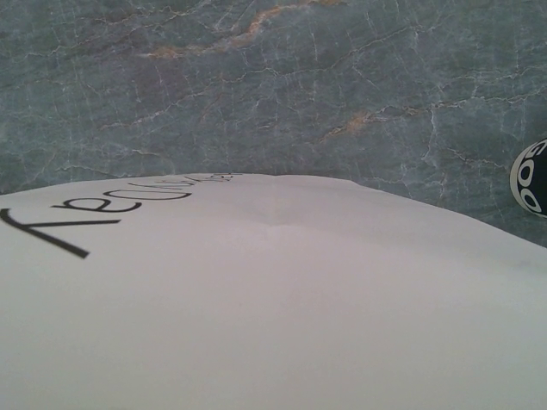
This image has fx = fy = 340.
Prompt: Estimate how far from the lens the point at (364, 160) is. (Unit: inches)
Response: 10.7

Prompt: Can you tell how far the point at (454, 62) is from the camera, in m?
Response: 0.261

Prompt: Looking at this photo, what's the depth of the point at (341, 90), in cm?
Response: 26.8

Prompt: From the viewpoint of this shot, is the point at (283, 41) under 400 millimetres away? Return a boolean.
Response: True

